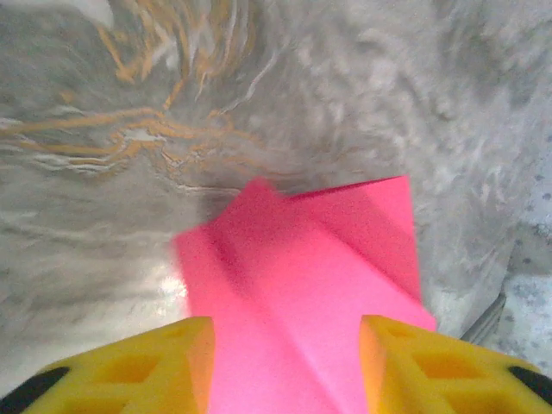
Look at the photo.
Q1. Need depth of the spot at x=116, y=291 from the camera.
A1. ~9.8 centimeters.

Q2. Work out whether the spot at x=326, y=108 or the spot at x=141, y=194 is the more distant one.
A2. The spot at x=326, y=108.

Q3. The spot at x=519, y=335 from the spot at x=199, y=24, distance?
A3. ~74.6 centimeters.

Q4. Please report the distance between the lens and the spot at x=142, y=126.
A4. ~9.1 centimeters.

Q5. Quick one: depth of the spot at x=95, y=95?
A5. ~8.1 centimeters.

Q6. How far off is the spot at x=199, y=24 from whoever took this picture?
A6. ~9.4 centimeters.

Q7. From the viewpoint of this shot, is the spot at x=519, y=335 under 100 centimeters away? Return a boolean.
A7. True

